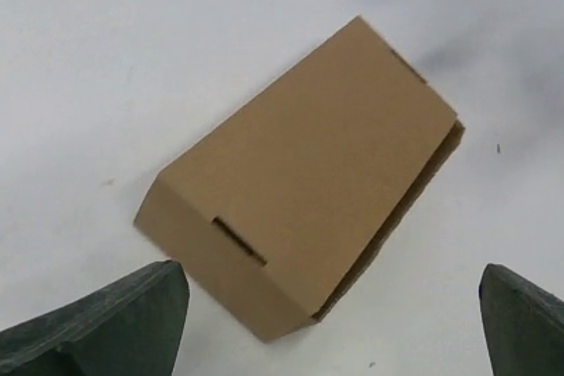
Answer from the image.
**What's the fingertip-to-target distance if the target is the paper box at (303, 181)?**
~4.8 in.

